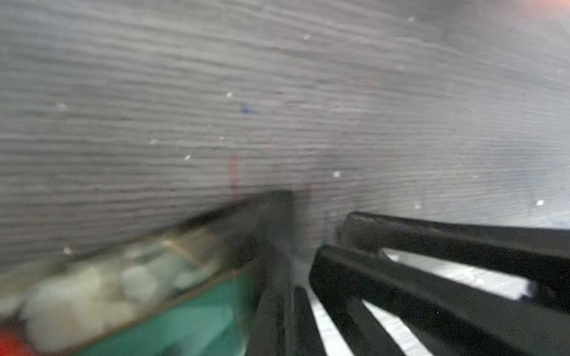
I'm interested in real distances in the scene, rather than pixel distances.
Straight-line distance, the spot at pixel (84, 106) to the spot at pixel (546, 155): 25.0 centimetres.
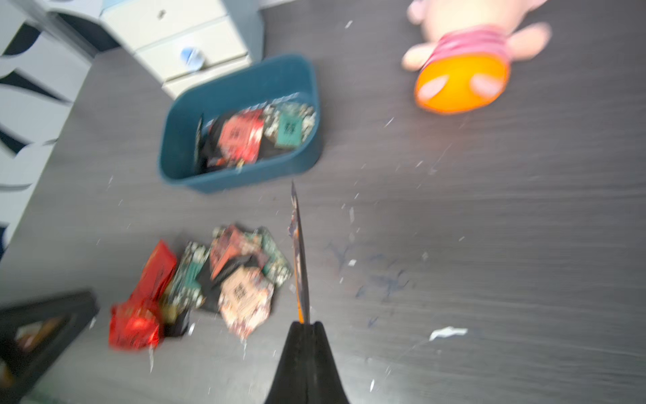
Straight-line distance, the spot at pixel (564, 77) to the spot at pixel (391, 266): 28.1 centimetres.
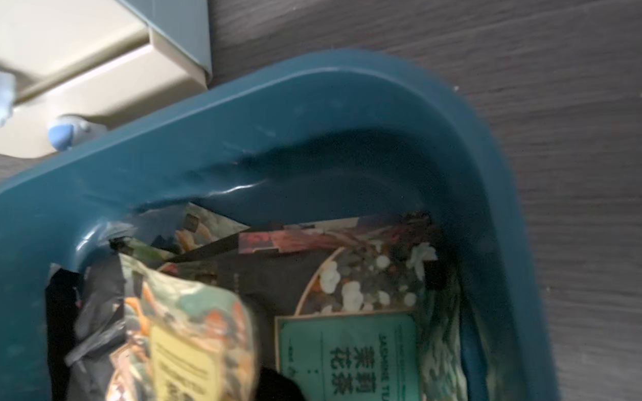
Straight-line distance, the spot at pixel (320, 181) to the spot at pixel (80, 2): 11.4 centimetres.
